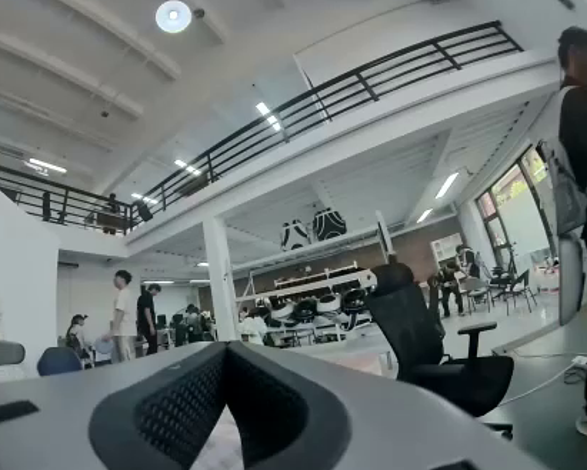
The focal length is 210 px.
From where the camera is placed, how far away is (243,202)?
276.3cm

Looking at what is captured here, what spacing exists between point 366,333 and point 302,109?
310.8cm

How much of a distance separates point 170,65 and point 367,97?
437.5 cm

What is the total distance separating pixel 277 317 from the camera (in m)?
2.446

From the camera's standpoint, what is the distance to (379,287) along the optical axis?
4.100 feet

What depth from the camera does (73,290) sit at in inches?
116.13

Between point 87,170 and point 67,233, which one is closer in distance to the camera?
point 67,233

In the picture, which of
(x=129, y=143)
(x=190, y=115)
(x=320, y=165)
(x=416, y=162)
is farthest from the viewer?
(x=129, y=143)

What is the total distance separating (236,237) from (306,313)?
2462 millimetres

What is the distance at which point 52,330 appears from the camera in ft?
3.862

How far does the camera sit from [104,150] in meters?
4.863

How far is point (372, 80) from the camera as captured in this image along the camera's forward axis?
2597 mm

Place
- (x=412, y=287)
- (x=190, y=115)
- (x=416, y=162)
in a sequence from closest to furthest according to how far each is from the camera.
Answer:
1. (x=412, y=287)
2. (x=416, y=162)
3. (x=190, y=115)

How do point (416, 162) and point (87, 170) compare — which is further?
point (87, 170)

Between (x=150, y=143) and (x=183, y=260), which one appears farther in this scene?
(x=183, y=260)

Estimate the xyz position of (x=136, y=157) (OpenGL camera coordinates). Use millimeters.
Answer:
(-3873, 2035, -4318)

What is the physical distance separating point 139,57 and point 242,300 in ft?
18.273

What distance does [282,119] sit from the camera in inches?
116.87

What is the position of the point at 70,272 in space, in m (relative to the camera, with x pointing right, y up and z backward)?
(-4.667, -0.837, -2.993)

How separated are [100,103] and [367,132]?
20.062ft

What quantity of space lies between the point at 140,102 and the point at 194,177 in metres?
3.468

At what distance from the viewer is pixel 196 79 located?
3.883 m

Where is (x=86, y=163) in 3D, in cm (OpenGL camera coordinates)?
(-681.9, 255.1, -491.3)
